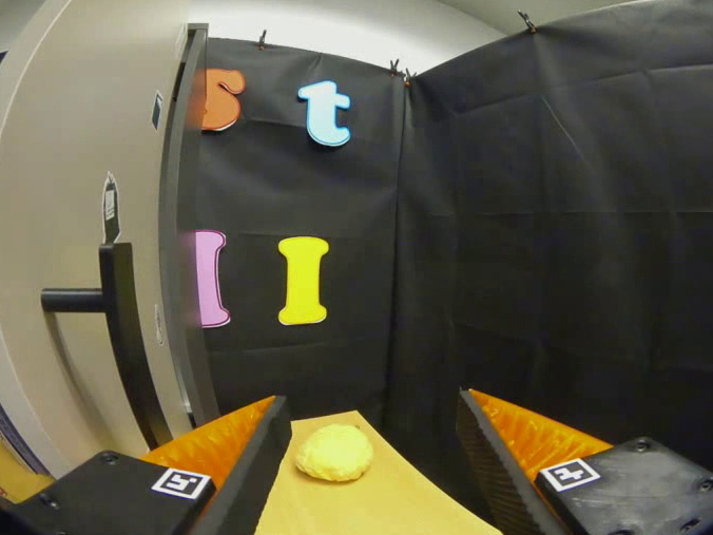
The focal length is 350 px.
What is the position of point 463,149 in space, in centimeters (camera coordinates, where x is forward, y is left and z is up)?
(82.0, -28.6, 35.5)

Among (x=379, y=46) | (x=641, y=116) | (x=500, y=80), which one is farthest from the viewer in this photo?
(x=379, y=46)

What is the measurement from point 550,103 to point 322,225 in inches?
28.04

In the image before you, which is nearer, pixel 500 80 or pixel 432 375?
pixel 500 80

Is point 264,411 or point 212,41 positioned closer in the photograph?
point 264,411

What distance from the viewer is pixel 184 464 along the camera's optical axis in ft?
0.27

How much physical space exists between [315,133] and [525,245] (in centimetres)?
68.6

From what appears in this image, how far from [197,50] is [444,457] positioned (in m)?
1.21

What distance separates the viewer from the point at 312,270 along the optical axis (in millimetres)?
979

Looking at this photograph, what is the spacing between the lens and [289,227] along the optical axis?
0.93m

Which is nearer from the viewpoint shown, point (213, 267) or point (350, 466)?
point (350, 466)

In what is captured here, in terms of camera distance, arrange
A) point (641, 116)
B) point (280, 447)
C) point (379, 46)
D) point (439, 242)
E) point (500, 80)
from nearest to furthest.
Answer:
point (280, 447) < point (641, 116) < point (500, 80) < point (439, 242) < point (379, 46)

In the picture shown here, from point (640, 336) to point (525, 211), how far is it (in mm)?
391

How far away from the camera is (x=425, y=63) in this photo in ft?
3.87

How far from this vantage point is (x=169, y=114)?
0.32m

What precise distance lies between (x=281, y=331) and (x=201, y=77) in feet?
2.53

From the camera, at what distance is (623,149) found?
450 millimetres

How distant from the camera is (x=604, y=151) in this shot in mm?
486

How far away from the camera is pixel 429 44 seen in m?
1.22

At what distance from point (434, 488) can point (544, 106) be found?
3.047ft

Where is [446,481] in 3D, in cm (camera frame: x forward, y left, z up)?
(83.3, -27.0, -76.4)

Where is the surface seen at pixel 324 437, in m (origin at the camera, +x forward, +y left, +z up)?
(0.614, 0.068, -0.396)

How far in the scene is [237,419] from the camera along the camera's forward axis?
0.12m
